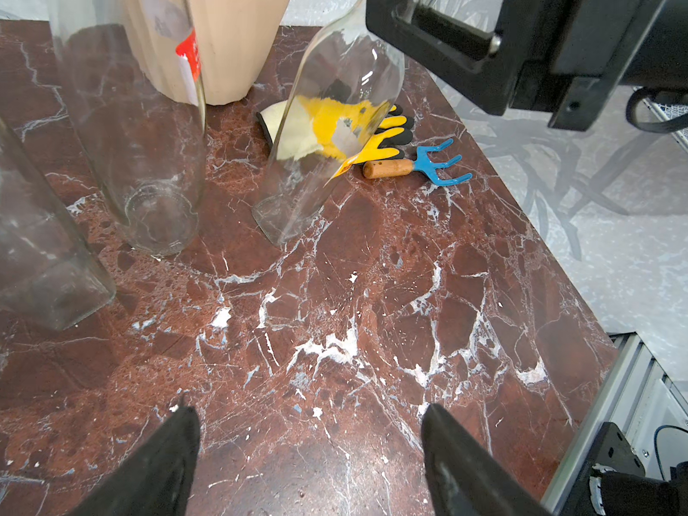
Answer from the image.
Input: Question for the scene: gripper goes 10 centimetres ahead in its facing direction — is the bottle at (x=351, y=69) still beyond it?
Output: yes
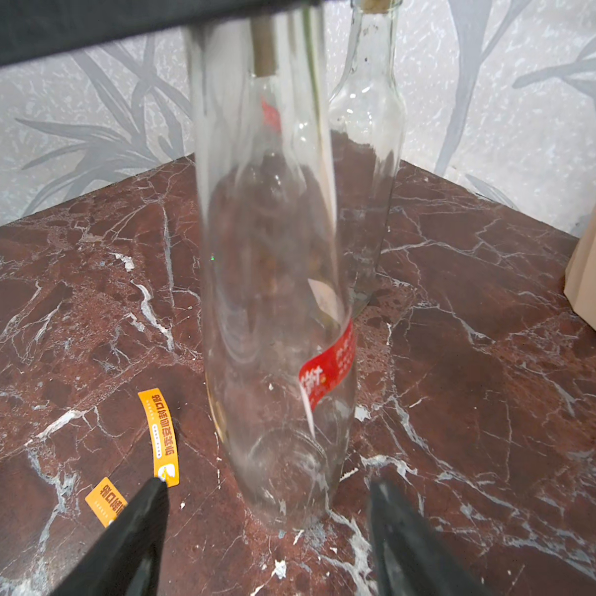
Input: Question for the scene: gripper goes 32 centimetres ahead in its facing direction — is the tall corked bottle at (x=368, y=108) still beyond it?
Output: no
